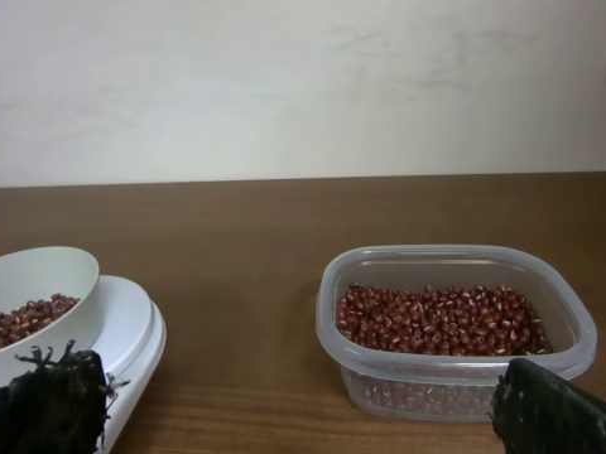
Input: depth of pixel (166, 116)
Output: 23.9 inches
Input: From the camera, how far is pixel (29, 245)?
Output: 20.1 inches
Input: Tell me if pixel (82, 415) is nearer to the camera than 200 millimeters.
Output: yes
